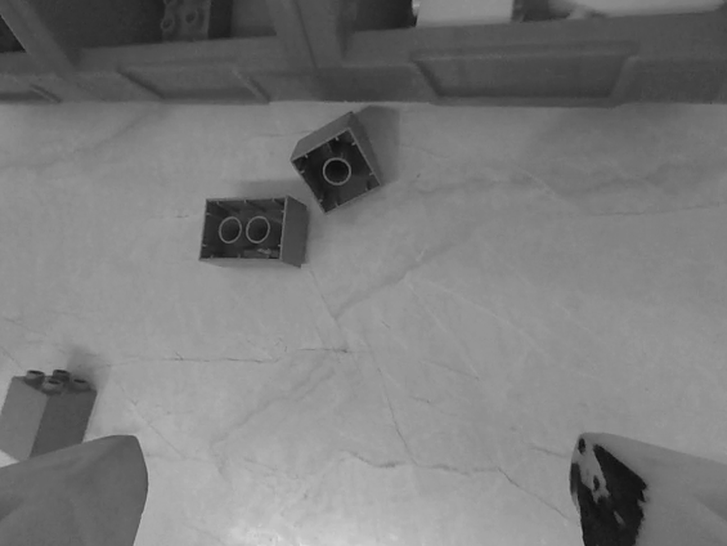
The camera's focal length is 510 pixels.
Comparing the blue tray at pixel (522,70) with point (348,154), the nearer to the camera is the blue tray at pixel (522,70).
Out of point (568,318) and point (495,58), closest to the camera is point (495,58).
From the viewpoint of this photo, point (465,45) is 0.18 m away.
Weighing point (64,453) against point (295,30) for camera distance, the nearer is point (64,453).
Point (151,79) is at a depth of 0.25 m.
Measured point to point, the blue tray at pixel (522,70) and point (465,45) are 0.02 m apart.
